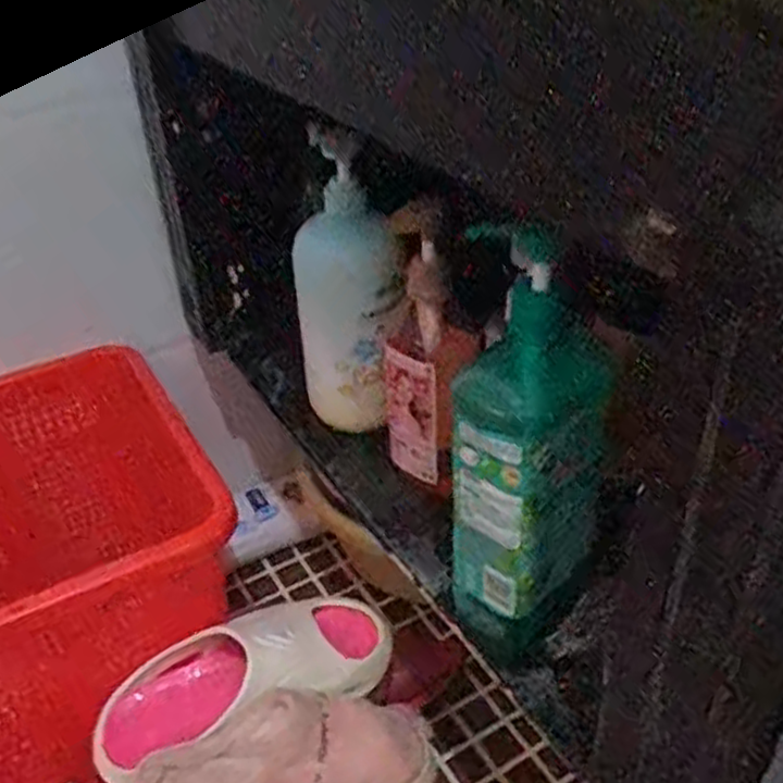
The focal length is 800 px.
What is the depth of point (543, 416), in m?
0.456
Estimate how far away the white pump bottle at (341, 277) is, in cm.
69.0
